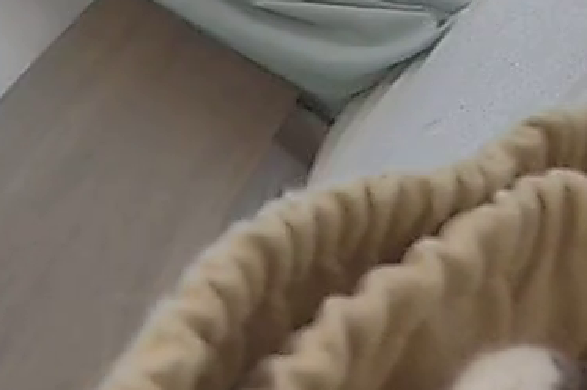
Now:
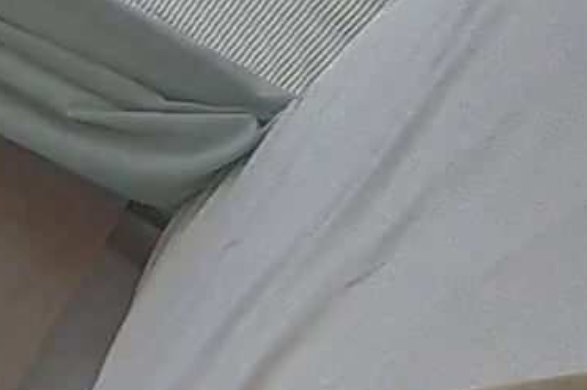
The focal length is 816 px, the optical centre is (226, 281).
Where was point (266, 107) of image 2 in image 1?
[445, 7]
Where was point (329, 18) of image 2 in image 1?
out of view
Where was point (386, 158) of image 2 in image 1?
out of view
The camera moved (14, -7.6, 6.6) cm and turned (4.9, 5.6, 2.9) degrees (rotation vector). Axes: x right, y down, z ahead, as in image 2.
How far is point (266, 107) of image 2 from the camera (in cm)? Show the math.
Match in image 1: (445, 7)
Lens distortion: too large to triangulate
Depth ≈ 123.1 cm
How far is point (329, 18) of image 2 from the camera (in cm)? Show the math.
Match in image 1: out of view, so can't triangulate
Depth ≈ 116.1 cm
